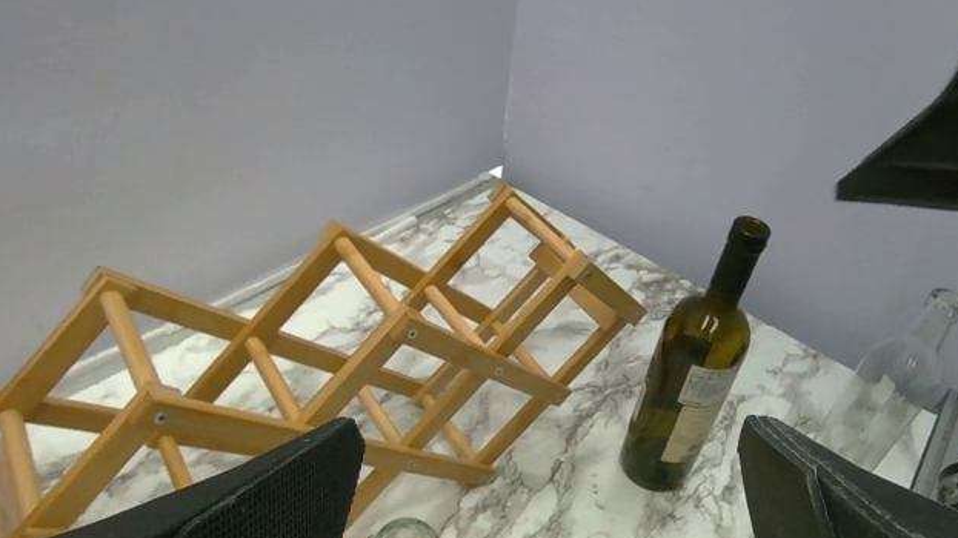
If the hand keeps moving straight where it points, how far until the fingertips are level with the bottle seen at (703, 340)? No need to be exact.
27 cm
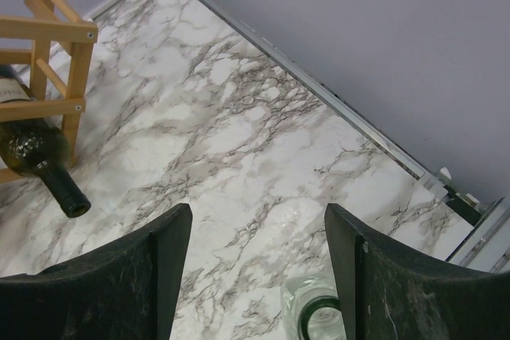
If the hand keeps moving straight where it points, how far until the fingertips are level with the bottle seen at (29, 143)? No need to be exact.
19 cm
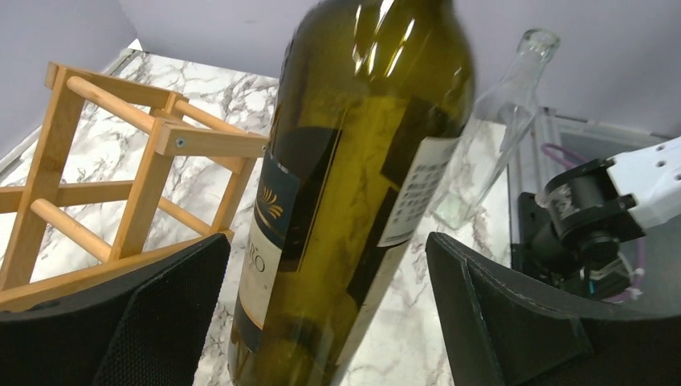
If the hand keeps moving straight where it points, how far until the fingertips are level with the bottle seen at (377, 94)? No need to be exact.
1 cm
